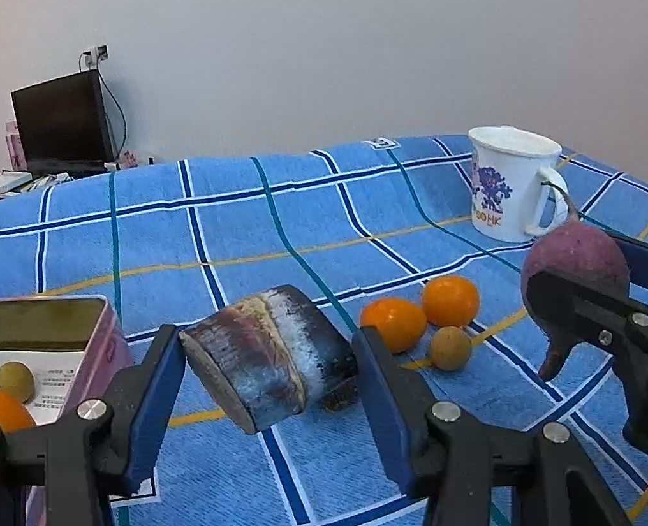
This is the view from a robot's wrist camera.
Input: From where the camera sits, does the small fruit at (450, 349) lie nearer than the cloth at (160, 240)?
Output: yes
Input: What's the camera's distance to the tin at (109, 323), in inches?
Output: 7.7 in
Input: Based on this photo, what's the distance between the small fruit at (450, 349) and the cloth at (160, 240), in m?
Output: 0.263 m
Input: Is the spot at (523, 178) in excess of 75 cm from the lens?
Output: no
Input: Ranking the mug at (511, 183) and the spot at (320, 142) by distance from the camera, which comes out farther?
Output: the spot at (320, 142)
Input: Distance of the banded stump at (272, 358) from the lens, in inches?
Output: 3.8 in
